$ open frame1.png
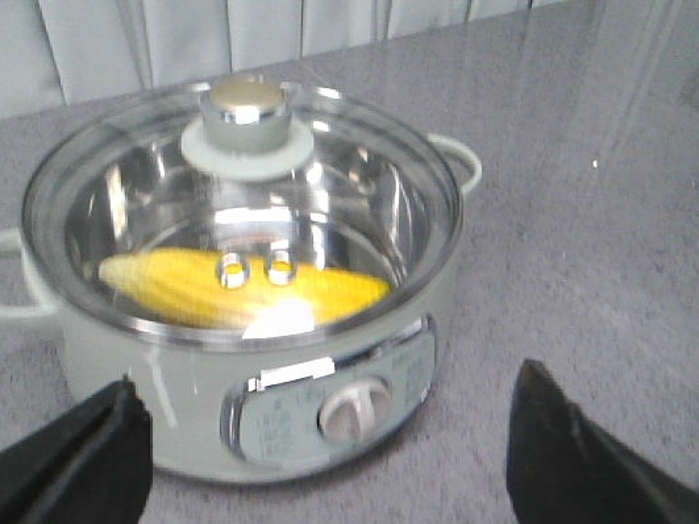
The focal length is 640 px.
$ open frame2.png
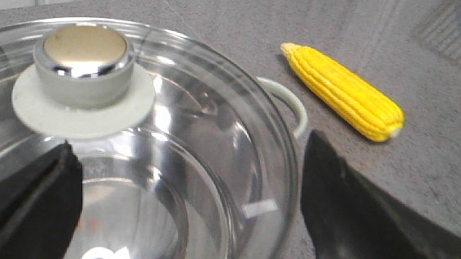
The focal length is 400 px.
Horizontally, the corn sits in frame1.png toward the left.
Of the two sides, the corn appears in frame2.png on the right.
